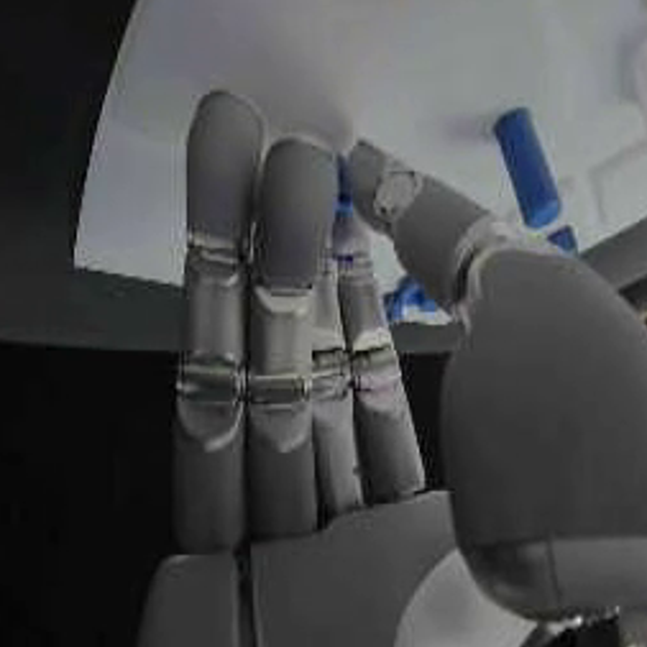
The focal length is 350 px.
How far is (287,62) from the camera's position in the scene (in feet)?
0.324

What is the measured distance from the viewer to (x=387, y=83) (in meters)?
0.108

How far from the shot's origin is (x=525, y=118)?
0.356ft

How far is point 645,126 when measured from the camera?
0.400ft

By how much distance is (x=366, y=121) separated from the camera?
122 millimetres

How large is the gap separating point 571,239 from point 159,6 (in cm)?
27.0

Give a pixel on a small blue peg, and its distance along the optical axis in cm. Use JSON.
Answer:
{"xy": [525, 162], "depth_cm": 10.5}

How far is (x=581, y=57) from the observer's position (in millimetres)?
93

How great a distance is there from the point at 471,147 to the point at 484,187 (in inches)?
1.41

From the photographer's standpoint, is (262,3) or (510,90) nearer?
(262,3)

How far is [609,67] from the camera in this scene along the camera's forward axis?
9.5 cm

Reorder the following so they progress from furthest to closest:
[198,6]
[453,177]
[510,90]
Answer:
1. [453,177]
2. [510,90]
3. [198,6]

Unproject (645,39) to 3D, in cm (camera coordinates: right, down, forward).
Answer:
(12.8, -9.8, 7.8)

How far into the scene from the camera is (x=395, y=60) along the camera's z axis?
0.329ft

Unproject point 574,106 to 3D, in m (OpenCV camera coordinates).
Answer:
(0.112, -0.083, 0.116)

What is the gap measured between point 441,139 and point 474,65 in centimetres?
3.4

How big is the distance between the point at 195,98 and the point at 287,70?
0.032m
